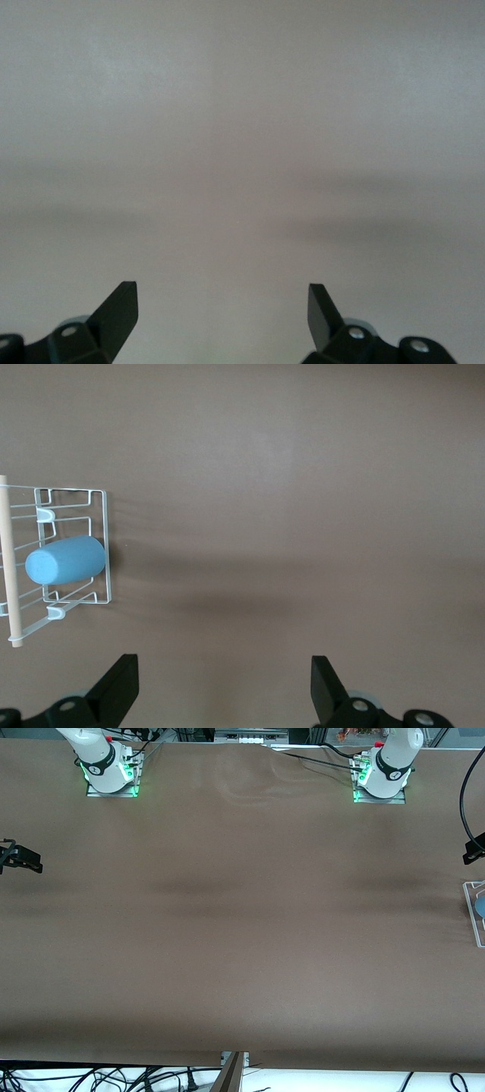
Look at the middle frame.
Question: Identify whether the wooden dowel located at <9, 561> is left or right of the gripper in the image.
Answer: The wooden dowel located at <9, 561>? left.

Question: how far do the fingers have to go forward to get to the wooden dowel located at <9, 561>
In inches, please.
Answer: Roughly 10.1in ahead of the tips.

